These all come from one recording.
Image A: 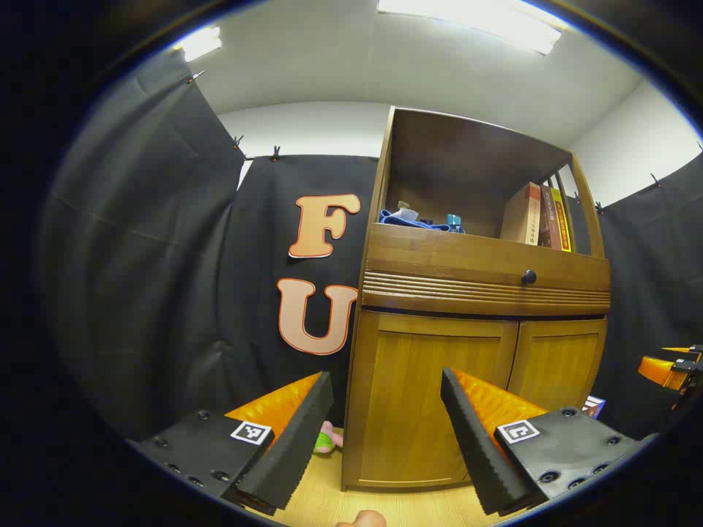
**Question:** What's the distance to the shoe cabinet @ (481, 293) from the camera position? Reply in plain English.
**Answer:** From the viewpoint of this photo, the shoe cabinet @ (481, 293) is 32.4 cm away.

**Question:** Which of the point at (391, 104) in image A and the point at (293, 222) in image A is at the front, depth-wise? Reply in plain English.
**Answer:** Comparing how far the point at (391, 104) in image A and the point at (293, 222) in image A are from the camera, the nearer is the point at (293, 222) in image A.

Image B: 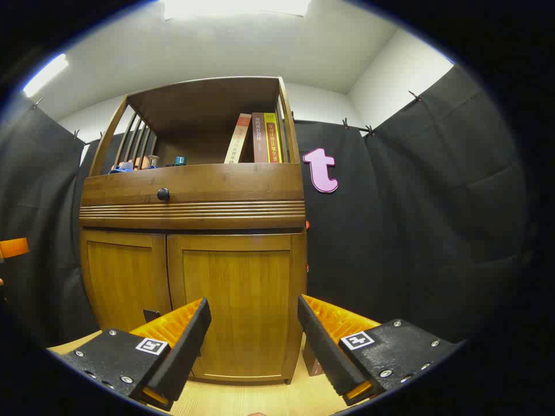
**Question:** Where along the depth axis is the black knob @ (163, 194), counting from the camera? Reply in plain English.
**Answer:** The depth of the black knob @ (163, 194) is 31.7 cm.

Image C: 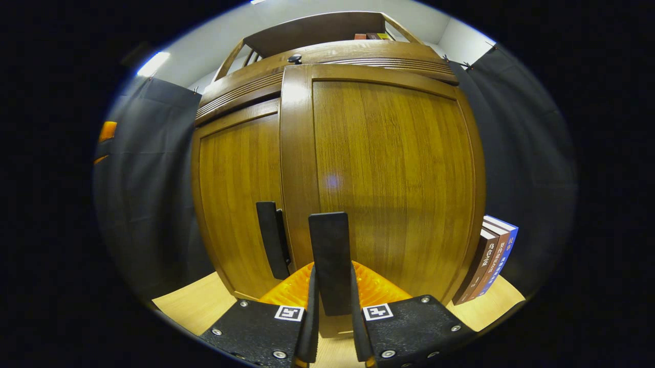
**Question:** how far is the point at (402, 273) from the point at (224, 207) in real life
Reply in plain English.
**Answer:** The Euclidean distance from the point at (224, 207) to the point at (402, 273) measures 32.5 cm.

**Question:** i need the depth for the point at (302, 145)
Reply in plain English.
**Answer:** The estimated depth of the point at (302, 145) from the camera is 15.2 cm.

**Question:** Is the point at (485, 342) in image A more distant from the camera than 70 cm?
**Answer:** no

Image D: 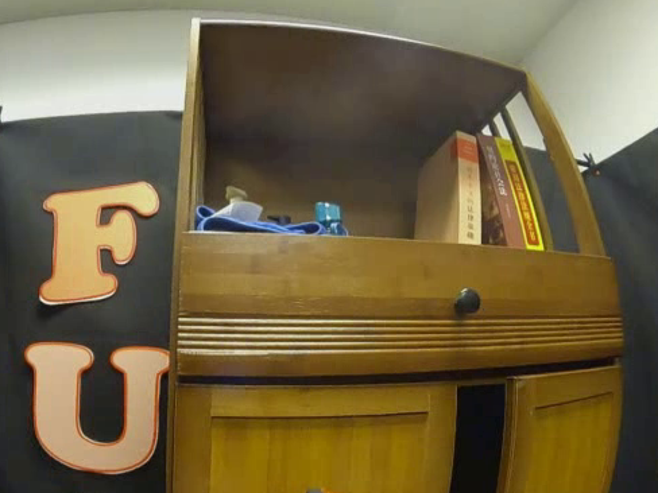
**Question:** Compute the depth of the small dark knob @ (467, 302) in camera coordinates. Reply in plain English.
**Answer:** In this image, the depth of the small dark knob @ (467, 302) is roughly 41.3 cm.

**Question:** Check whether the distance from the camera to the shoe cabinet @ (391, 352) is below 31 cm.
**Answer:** no

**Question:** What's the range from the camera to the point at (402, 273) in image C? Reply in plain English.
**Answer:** Along the camera's viewing axis, the point at (402, 273) in image C is 17.1 cm out.

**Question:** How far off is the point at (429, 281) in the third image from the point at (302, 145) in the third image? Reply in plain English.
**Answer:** A string stretched from the point at (302, 145) in the third image to the point at (429, 281) in the third image would measure 28.0 cm.

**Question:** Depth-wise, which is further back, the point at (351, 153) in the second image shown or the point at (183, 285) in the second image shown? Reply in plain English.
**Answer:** Of the pair the point at (351, 153) in the second image shown and the point at (183, 285) in the second image shown, the one farther out is the point at (351, 153) in the second image shown.

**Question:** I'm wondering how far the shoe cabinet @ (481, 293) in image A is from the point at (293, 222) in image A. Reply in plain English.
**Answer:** A string stretched from the point at (293, 222) in image A to the shoe cabinet @ (481, 293) in image A would measure 82.3 cm.

